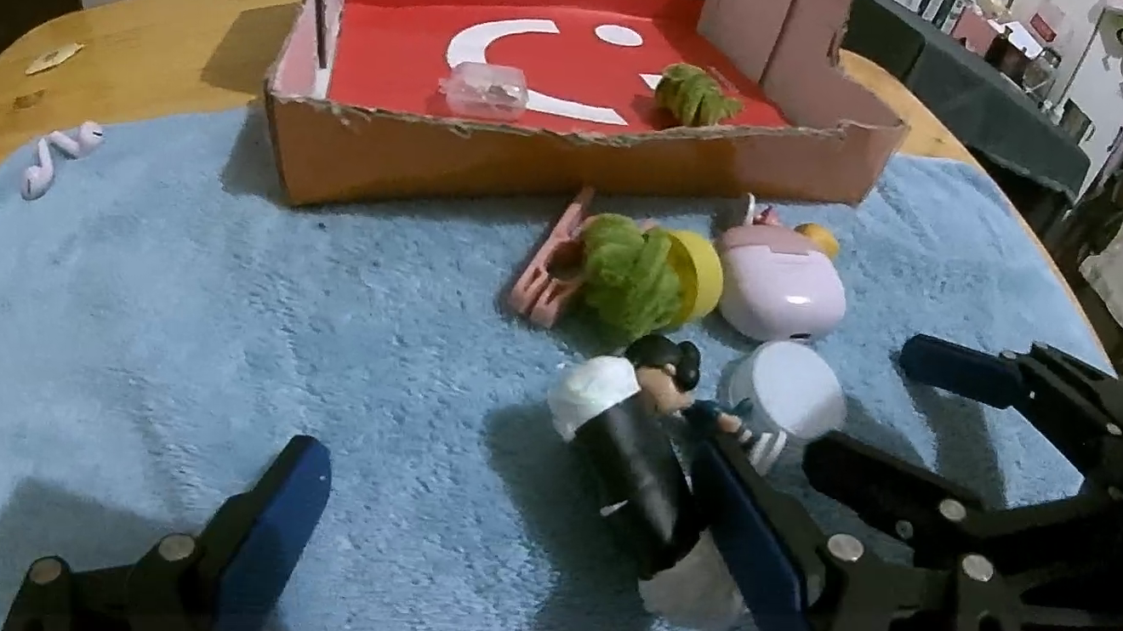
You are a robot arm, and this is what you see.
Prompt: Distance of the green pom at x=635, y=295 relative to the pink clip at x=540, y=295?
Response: 3.1 centimeters

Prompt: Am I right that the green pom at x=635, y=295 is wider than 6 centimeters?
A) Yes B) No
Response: B

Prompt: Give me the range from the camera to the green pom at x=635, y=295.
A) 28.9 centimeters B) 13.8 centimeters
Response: B

